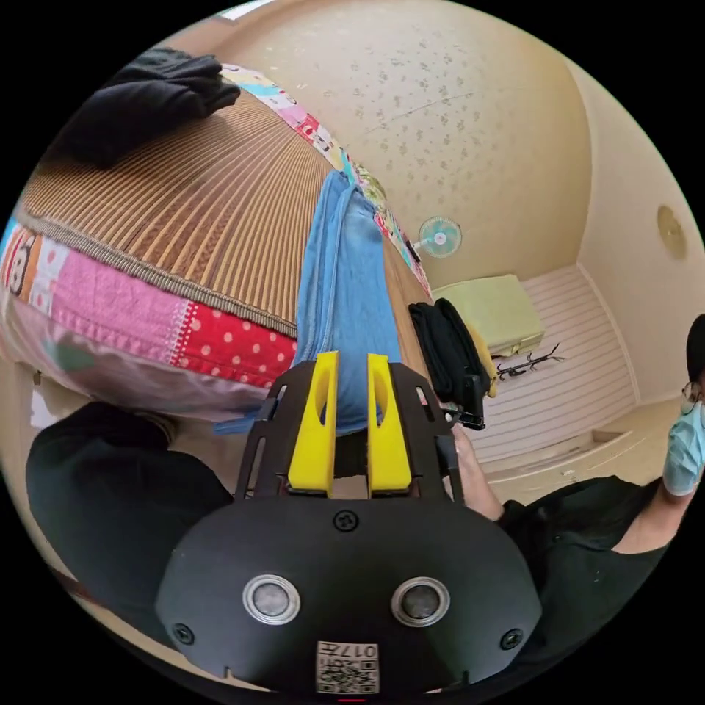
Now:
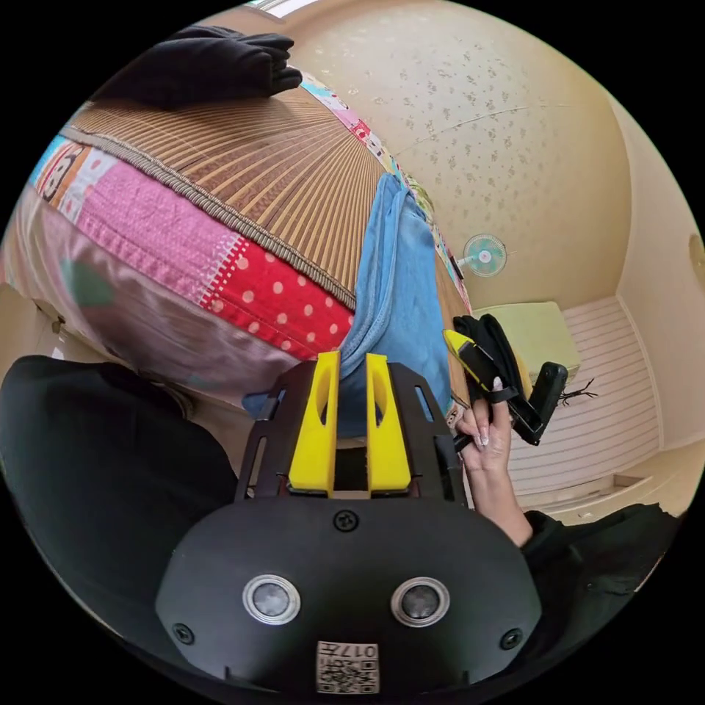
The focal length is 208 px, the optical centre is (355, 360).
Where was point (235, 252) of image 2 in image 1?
[188, 317]
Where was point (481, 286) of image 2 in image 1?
[438, 267]
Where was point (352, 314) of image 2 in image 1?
[295, 341]
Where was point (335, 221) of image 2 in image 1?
[273, 251]
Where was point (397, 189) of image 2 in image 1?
[344, 187]
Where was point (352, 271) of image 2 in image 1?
[292, 299]
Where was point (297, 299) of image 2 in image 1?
[246, 342]
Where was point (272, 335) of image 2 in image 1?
[231, 373]
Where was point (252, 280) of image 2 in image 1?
[206, 336]
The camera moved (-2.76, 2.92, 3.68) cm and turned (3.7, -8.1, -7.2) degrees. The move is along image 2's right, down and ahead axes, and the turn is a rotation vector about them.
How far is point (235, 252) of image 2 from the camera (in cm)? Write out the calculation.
Same point in image 1: (188, 317)
Lens distortion: too large to triangulate
Depth: about 10.8 cm
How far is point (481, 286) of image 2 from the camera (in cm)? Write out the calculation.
Same point in image 1: (438, 267)
Lens distortion: too large to triangulate
Depth: about 182.9 cm
